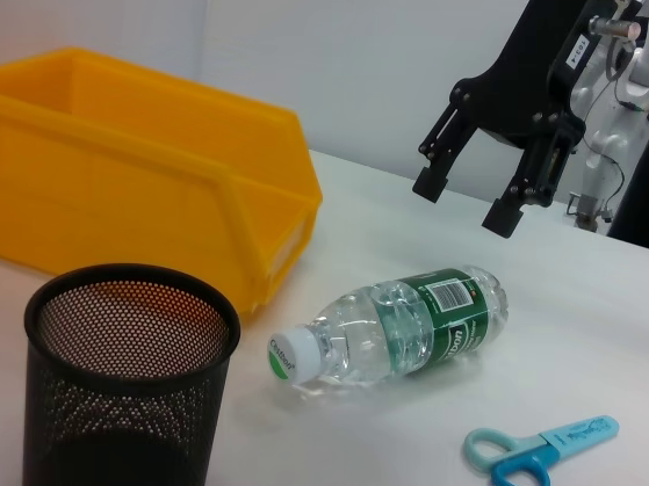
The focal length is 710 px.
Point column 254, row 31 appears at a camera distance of 77.9cm.
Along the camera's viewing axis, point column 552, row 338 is 54.2cm out.
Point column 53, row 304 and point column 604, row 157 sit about 160.4cm from each other.
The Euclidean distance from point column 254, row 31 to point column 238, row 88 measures 6.7cm.
